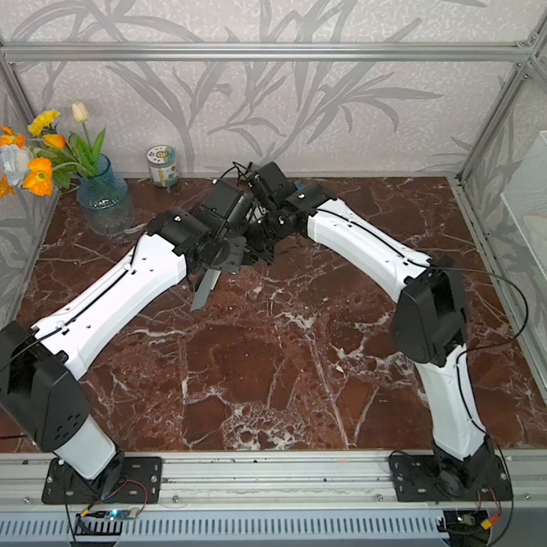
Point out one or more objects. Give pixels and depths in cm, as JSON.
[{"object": "small green white can", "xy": [165, 170], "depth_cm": 116.9}, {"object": "glass vase", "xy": [104, 198], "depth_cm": 102.1}]
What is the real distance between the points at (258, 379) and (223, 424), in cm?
10.9
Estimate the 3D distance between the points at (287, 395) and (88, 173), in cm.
64.2
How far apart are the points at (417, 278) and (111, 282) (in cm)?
38.0
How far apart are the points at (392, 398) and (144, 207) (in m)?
0.756
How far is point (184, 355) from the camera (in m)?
0.899
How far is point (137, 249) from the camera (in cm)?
52.5
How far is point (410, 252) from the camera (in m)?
0.577
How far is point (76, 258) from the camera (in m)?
1.058
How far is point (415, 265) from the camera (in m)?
0.555
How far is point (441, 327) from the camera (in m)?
0.565
